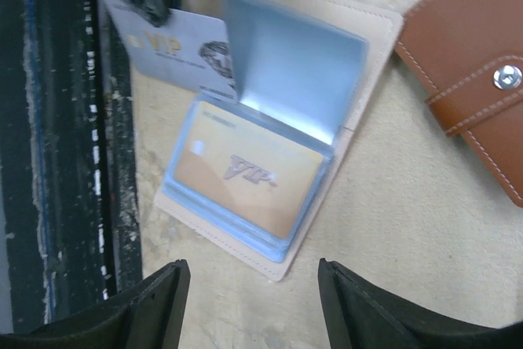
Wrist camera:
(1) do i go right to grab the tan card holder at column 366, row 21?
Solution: Yes
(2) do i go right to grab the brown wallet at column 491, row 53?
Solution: Yes
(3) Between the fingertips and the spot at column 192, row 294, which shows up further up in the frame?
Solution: The fingertips
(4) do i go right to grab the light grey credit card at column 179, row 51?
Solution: No
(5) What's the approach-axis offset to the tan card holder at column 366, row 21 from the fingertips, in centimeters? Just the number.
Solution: 11.0
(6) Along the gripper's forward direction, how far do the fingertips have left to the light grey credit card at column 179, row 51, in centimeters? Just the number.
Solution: 11.6
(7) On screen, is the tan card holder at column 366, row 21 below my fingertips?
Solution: No
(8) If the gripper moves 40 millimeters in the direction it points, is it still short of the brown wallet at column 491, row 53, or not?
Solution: Yes
